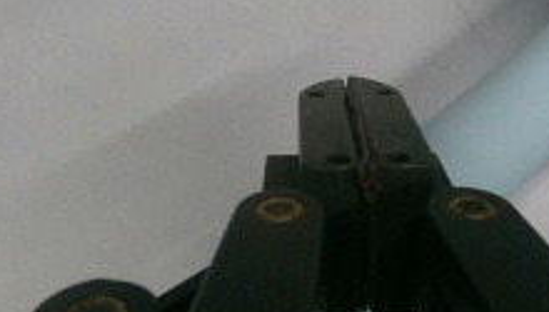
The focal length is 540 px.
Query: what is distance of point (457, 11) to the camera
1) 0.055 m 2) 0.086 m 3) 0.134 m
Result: 3
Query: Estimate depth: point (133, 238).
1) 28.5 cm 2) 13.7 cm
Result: 2
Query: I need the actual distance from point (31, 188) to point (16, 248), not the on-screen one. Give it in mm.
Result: 15 mm
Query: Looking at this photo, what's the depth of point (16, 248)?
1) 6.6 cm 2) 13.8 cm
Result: 2
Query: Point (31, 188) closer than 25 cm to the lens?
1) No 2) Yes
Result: 2
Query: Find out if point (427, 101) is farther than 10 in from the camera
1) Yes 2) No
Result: 2
